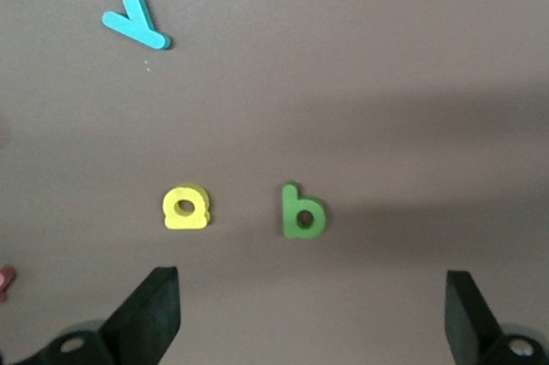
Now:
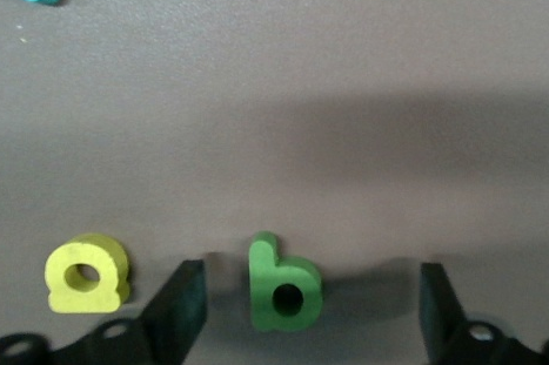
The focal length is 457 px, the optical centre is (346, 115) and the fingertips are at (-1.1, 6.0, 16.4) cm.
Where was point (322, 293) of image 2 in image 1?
[327, 216]
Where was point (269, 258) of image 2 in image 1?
[294, 195]
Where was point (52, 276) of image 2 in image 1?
[167, 207]
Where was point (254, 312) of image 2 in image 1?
[285, 226]
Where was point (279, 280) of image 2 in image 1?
[299, 207]
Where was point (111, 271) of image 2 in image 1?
[201, 204]
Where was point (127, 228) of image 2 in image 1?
[209, 179]
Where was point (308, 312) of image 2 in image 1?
[318, 227]
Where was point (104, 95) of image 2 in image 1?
[194, 101]
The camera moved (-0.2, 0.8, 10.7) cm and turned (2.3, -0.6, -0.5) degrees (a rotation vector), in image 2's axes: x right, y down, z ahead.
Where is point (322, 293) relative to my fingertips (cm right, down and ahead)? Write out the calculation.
Same point in image 1: (327, 216)
Lens distortion: small
Without the rotation = (327, 216) rotated by (-2.3, 0.6, 0.5) degrees = (331, 235)
Shift in y = 235 − 293 = -58 px
Pixels from centre = 235 − 115 = 120 px
Depth = (focal length × move down − pixels from centre × move ahead) ÷ shift = (457 × 0.8 − 120 × 10.7) ÷ (-58) = (365.6 − 1284) ÷ (-58) = -918.4 ÷ (-58) = 15.8 cm
Right of the camera = (x − centre x) × depth ÷ focal length = (322 − 346) × 15.8 ÷ 457 = -0.8 cm
Down from the camera = (y − centre y) × depth ÷ focal length = (293 − 115) × 15.8 ÷ 457 = 6.2 cm
From the fingertips = (right, down, depth) − fingertips = (-0.8, 6.2, 15.8) − (-1.1, 6.0, 16.4) = (0.3, 0.2, -0.6) cm
Between the fingers? yes
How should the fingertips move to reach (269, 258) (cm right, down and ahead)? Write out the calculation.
Same point in image 1: (294, 195)
Lens distortion: small
Without the rotation = (294, 195) rotated by (-2.3, 0.6, 0.5) degrees = (298, 214)
Shift in y = 214 − 258 = -44 px
Pixels from centre = 214 − 115 = 99 px
Depth = (focal length × move down − pixels from centre × move ahead) ÷ shift = (457 × 0.8 − 99 × 10.7) ÷ (-44) = (365.6 − 1059.3) ÷ (-44) = -693.7 ÷ (-44) = 15.8 cm
Right of the camera = (x − centre x) × depth ÷ focal length = (269 − 346) × 15.8 ÷ 457 = -2.7 cm
Down from the camera = (y − centre y) × depth ÷ focal length = (258 − 115) × 15.8 ÷ 457 = 4.9 cm
From the fingertips = (right, down, depth) − fingertips = (-2.7, 4.9, 15.8) − (-1.1, 6.0, 16.4) = (-1.6, -1.1, -0.6) cm
Between the fingers? maybe
